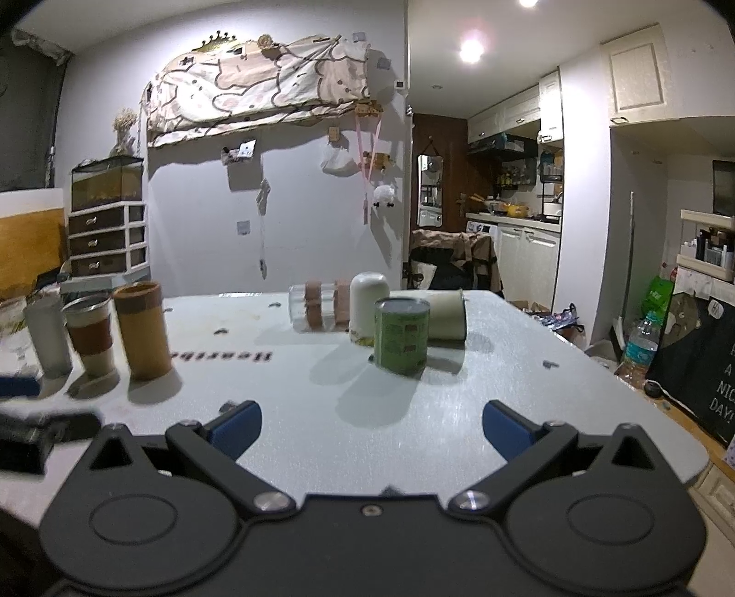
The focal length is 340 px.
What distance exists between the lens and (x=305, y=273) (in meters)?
1.367

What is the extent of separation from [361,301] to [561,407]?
0.309 m

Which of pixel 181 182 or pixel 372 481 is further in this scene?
pixel 181 182

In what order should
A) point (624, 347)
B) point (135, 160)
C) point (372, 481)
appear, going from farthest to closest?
1. point (624, 347)
2. point (135, 160)
3. point (372, 481)

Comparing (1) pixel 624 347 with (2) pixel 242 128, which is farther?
(1) pixel 624 347

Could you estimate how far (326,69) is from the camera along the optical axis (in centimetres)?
107.9

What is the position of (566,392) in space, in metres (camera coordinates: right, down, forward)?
(0.238, 0.092, 0.372)

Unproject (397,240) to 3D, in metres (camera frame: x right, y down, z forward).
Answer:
(0.090, -0.318, 1.365)

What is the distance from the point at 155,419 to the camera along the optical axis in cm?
30.0

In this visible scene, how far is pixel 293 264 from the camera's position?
4.434 ft

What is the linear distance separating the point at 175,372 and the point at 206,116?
1.171 m

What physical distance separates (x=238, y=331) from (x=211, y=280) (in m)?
0.920

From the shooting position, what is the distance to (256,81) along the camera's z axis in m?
1.061

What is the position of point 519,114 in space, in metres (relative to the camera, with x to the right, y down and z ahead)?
(1.106, -1.569, 2.110)

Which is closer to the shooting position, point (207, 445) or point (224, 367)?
point (207, 445)

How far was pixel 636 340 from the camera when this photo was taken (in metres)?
1.270

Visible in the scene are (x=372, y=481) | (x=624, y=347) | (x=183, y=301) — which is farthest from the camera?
(x=624, y=347)

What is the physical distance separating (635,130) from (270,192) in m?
1.716

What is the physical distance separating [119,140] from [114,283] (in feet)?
2.037

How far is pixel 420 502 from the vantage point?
5.6 centimetres

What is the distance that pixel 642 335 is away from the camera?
1235 mm

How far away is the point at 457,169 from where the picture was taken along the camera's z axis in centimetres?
325.3
